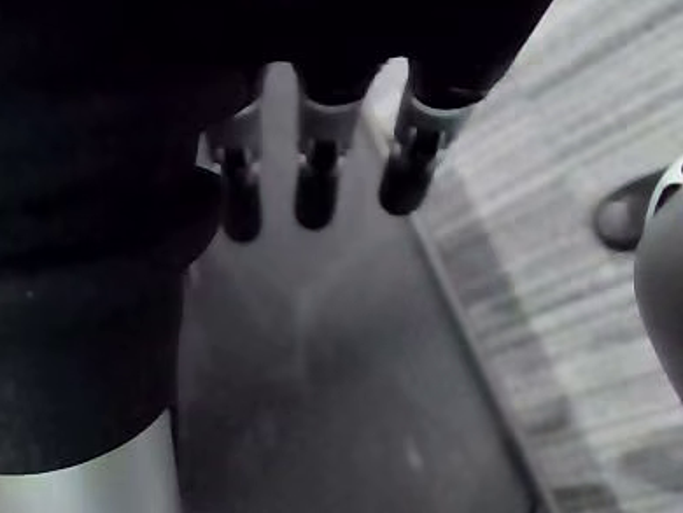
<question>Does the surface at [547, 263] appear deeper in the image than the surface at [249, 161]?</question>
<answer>yes</answer>
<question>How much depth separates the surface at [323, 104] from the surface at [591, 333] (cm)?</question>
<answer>Behind the surface at [323, 104], at a greater camera distance, sits the surface at [591, 333], by 45.8 cm.</answer>
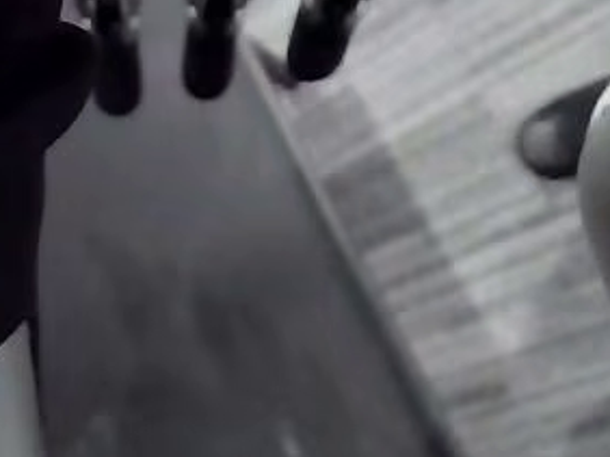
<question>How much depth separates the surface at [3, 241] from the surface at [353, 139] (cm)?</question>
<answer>Behind the surface at [3, 241], at a greater camera distance, sits the surface at [353, 139], by 61.9 cm.</answer>
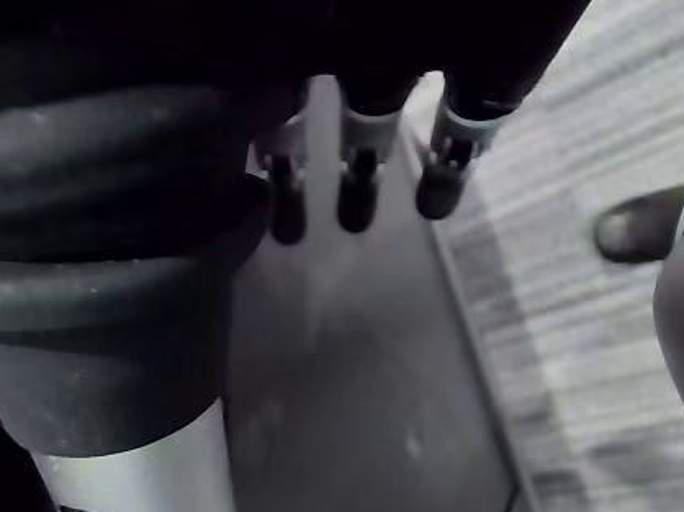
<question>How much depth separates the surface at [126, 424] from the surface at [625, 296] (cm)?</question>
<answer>Behind the surface at [126, 424], at a greater camera distance, sits the surface at [625, 296], by 49.0 cm.</answer>
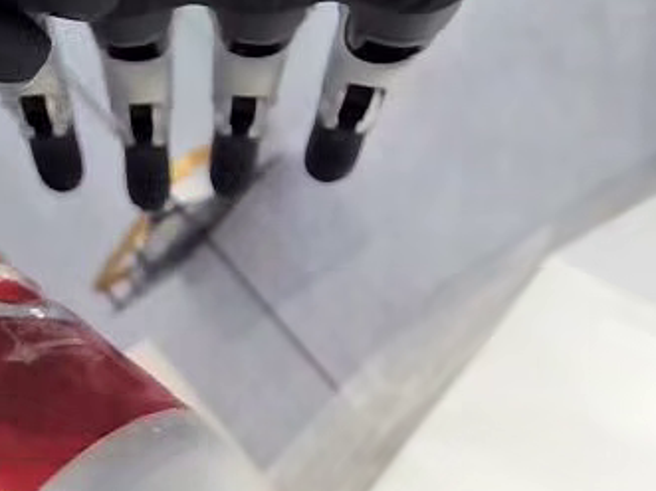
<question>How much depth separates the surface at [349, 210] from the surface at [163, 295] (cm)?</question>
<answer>Behind the surface at [349, 210], at a greater camera distance, sits the surface at [163, 295], by 24.0 cm.</answer>
